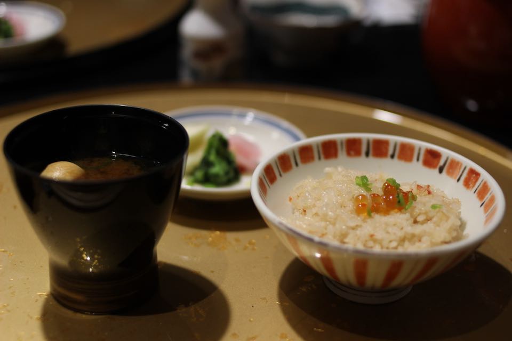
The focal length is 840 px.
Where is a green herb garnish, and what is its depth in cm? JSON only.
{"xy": [216, 164], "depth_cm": 50.2}
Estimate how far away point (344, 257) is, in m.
0.355
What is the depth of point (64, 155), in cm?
39.5
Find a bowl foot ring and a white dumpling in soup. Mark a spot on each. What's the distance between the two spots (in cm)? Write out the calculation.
Bowl foot ring: at (366, 293), depth ≈ 38.9 cm
White dumpling in soup: at (63, 171), depth ≈ 36.9 cm
Offset across the image ≈ 14.8 cm
Depth offset = 38.9 - 36.9 = 2.0 cm
Straight-line distance = √(offset across the image² + depth offset²) = √(14.8² + 2.0²) = 14.9 cm
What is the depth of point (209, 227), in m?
0.452
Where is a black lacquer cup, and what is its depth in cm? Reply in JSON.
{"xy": [100, 210], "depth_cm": 35.2}
